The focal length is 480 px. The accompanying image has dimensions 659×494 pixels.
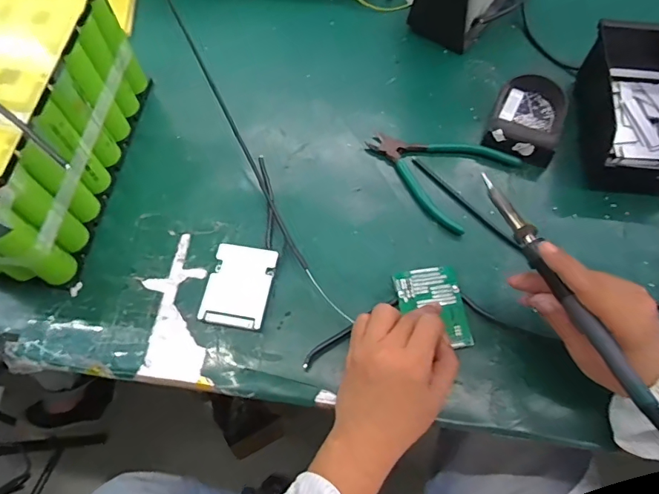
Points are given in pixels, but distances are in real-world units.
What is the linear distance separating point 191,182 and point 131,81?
0.135 m

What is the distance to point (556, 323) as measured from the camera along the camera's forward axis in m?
0.372

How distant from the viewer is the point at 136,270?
1.579 feet

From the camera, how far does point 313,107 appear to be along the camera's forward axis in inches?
22.29

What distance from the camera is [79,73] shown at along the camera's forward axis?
45.0 centimetres

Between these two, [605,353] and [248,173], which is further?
[248,173]

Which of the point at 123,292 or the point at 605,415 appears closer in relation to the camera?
the point at 605,415

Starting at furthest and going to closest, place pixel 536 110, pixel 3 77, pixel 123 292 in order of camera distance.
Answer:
pixel 536 110
pixel 123 292
pixel 3 77

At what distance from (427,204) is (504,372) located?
0.184 meters

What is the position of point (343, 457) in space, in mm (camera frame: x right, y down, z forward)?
(12, 170, 386)

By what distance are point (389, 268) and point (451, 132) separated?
0.182m

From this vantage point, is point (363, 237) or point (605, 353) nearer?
point (605, 353)

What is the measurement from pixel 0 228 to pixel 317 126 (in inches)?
12.78

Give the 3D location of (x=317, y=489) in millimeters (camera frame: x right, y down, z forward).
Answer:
(-9, 189, 371)

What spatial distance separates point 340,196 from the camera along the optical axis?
51.6cm

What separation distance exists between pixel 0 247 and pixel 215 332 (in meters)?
0.192

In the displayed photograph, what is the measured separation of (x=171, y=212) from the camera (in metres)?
0.510

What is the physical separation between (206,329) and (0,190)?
0.200m

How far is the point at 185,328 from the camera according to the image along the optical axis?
0.459 metres

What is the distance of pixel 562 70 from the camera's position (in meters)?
0.566

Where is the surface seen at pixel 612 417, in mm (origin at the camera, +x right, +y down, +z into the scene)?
(245, 148, 408)

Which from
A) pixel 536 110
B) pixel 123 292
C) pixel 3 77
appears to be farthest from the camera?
pixel 536 110

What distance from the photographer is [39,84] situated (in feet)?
1.313
